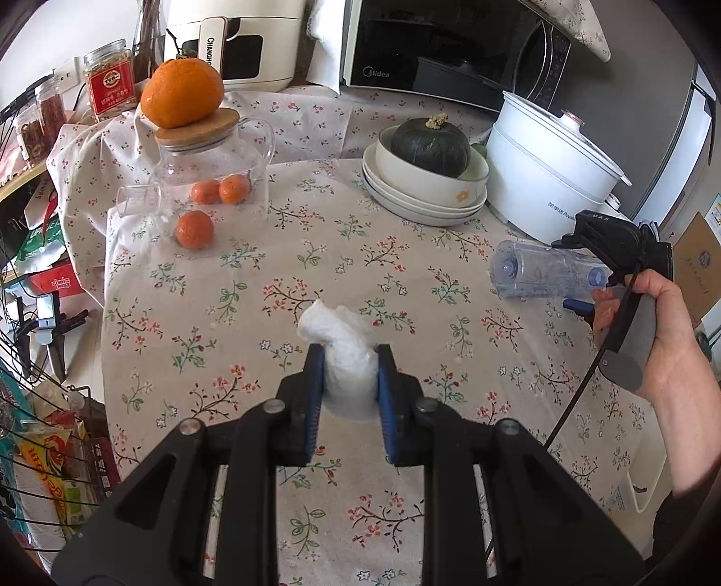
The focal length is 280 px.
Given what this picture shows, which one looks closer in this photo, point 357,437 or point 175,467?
point 175,467

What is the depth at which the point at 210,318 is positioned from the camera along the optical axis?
21.6cm

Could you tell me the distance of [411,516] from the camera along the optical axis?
0.14m

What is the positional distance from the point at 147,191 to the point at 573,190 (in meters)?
0.48

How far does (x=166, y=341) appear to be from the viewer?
19.5cm

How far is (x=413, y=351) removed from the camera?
0.740 ft

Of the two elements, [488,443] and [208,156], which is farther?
[208,156]

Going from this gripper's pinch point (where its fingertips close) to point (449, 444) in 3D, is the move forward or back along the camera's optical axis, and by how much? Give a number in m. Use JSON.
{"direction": "back", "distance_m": 0.071}

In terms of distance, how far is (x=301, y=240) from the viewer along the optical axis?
286 millimetres

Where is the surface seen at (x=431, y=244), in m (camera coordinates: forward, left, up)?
(0.312, -0.097, 0.046)

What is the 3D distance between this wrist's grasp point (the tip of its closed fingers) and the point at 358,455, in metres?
0.10

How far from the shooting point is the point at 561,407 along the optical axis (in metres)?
0.20

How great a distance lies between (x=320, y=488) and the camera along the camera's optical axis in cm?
15.0

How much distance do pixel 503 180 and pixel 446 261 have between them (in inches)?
6.64

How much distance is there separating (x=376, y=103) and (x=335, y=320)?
389 millimetres

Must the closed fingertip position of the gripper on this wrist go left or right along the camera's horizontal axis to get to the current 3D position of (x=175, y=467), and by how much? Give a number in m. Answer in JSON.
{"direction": "left", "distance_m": 0.042}

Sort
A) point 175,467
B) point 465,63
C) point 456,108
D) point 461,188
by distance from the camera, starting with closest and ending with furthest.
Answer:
point 175,467 < point 461,188 < point 465,63 < point 456,108

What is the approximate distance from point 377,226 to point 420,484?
0.27 meters

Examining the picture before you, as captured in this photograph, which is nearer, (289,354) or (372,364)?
(372,364)

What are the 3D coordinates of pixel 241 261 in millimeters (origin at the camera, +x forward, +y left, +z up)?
(257, 105, 22)

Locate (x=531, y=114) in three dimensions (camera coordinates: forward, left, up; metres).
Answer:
(0.244, -0.232, 0.214)

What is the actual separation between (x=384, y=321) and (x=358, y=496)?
148mm

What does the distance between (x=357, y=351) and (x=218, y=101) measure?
243 millimetres

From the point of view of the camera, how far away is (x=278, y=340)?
8.45 inches

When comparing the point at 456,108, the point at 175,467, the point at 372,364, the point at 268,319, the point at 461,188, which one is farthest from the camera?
the point at 456,108

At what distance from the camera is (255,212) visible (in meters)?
0.30

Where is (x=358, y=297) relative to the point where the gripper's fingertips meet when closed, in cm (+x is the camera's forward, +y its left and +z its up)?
(12.2, -1.0, 2.2)
